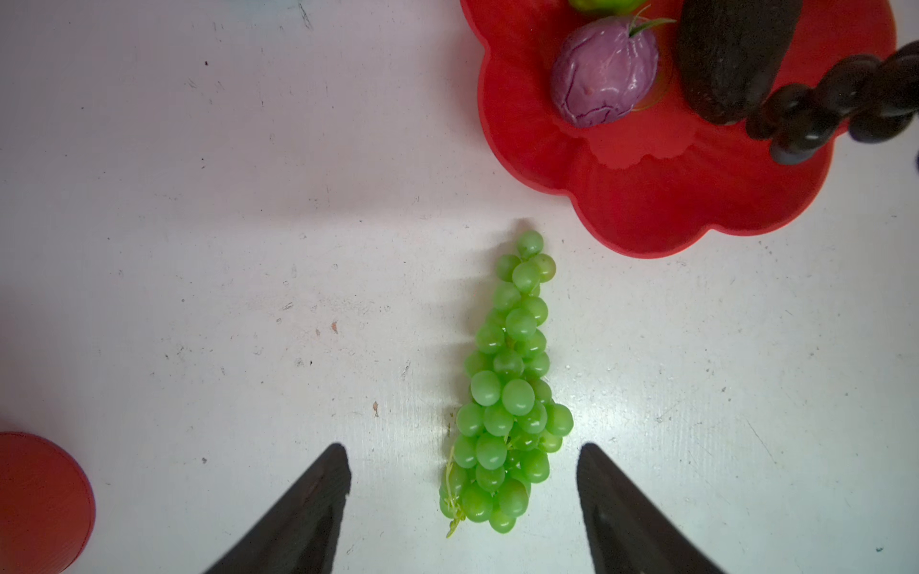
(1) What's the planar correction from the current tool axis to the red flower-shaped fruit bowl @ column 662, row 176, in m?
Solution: 0.143 to the right and 0.049 up
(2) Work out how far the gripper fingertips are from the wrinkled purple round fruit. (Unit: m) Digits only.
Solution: 0.198
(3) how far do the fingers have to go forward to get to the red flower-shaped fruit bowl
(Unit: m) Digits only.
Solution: 0.172
